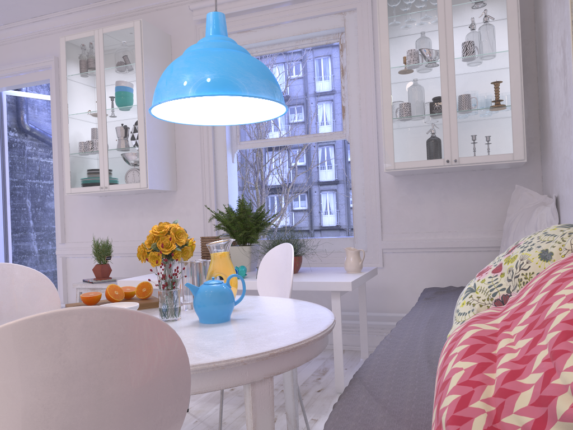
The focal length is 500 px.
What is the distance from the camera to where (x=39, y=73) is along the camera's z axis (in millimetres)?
4759

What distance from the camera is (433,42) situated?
3.04 m

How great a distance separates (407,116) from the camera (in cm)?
310

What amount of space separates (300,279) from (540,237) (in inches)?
60.6

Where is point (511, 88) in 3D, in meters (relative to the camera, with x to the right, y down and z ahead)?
(1.31, -0.73, 2.89)

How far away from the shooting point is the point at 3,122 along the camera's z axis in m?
5.20

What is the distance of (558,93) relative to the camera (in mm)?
2467

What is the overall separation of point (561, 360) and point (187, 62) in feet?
5.10

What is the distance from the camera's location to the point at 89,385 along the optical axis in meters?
0.75

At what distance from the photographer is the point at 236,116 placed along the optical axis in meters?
2.31

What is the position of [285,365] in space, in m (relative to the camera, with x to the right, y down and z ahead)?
(0.00, 0.40, 1.33)

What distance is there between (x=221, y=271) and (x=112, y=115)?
8.42 ft

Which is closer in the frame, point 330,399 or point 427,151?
point 330,399

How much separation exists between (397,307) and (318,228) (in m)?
3.74

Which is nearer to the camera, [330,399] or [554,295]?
[554,295]

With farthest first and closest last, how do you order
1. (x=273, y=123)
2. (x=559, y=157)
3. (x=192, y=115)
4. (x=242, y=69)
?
(x=273, y=123) > (x=559, y=157) > (x=192, y=115) > (x=242, y=69)

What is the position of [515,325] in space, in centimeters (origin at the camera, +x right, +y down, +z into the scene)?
(42, 20, 92)

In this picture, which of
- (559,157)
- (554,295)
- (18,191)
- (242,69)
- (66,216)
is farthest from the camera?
(18,191)

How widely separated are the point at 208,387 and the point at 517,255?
95 cm

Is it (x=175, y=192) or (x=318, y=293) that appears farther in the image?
(x=175, y=192)

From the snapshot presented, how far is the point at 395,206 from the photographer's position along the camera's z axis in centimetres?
352

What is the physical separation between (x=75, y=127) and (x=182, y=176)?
938 mm

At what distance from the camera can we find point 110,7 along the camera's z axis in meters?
4.36
